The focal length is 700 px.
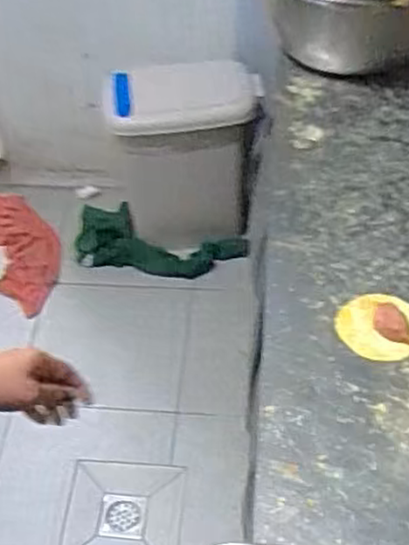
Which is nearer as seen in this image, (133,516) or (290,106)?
(290,106)

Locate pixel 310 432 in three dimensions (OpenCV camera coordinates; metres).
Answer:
(0.098, 0.148, 0.631)

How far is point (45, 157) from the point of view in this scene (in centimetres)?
214.1

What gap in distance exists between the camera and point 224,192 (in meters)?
1.870

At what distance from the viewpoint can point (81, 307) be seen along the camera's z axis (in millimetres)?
1843

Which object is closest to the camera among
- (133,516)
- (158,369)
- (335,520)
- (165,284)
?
(335,520)

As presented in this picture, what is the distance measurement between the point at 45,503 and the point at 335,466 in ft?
3.310

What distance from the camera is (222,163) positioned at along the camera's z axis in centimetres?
181.1

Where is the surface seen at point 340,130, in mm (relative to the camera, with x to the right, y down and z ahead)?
(172, -173, 943)

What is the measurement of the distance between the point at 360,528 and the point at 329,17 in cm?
65.6

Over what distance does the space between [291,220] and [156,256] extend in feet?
3.651

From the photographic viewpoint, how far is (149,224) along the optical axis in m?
2.035

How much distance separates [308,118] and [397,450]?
19.44 inches

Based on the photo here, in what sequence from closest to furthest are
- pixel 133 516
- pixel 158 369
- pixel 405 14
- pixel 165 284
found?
pixel 405 14, pixel 133 516, pixel 158 369, pixel 165 284

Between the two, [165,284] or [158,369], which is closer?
[158,369]

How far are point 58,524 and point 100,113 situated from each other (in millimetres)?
1096

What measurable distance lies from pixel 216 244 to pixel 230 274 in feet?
0.332

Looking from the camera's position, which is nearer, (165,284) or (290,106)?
(290,106)

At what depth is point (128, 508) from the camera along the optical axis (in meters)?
1.433

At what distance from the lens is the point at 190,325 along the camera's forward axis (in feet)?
5.730

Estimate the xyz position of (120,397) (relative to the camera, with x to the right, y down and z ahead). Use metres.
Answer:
(-0.200, 0.296, 1.615)

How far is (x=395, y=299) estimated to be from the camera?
2.397ft

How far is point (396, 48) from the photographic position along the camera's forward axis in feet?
3.183
